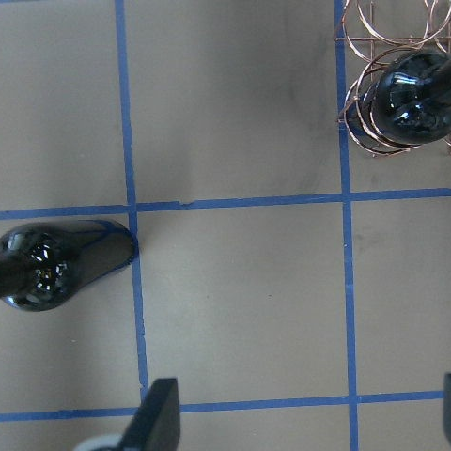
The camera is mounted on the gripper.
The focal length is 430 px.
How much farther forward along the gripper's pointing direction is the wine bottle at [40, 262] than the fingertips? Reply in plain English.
Only counting the approach direction, the wine bottle at [40, 262] is forward of the fingertip plane by 6.7 in.
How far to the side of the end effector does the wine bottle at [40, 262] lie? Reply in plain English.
Laterally, the wine bottle at [40, 262] lies away from the gripper tips by 7.5 in to the left.
